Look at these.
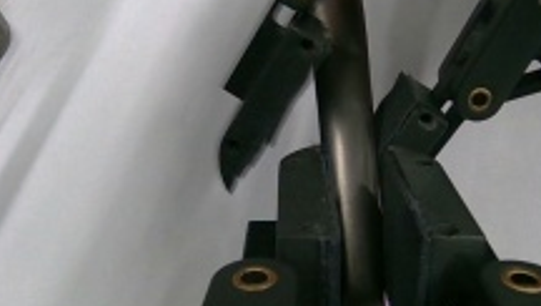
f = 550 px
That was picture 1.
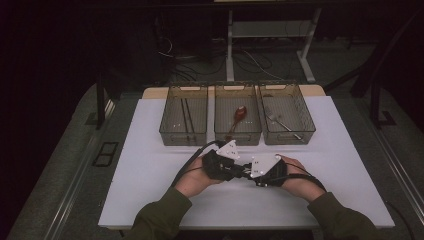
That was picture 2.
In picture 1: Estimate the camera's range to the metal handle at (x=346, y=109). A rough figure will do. Looks like 0.10 m.
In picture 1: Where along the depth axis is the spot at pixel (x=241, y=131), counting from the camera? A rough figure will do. That's 0.11 m.
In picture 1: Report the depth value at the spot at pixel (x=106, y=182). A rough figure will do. 0.18 m.
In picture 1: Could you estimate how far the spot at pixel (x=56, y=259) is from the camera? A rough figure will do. The camera is 0.17 m from the spot at pixel (x=56, y=259).
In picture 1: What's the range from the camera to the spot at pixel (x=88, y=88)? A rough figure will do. About 0.20 m from the camera.
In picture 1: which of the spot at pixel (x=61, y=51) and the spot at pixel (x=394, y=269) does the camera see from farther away The spot at pixel (x=61, y=51) is further away.
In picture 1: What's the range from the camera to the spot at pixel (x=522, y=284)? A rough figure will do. Looks like 0.06 m.
